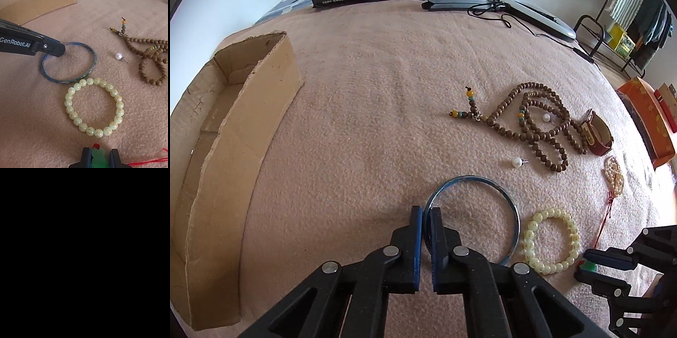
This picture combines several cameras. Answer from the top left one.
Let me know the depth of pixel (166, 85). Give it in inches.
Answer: About 5.9 in
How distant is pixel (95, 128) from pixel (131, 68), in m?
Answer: About 0.086 m
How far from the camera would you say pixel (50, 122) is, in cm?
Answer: About 13.7 cm
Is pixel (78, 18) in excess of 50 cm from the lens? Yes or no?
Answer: No
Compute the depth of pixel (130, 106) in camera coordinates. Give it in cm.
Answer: About 13.8 cm
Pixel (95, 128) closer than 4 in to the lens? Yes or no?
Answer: No
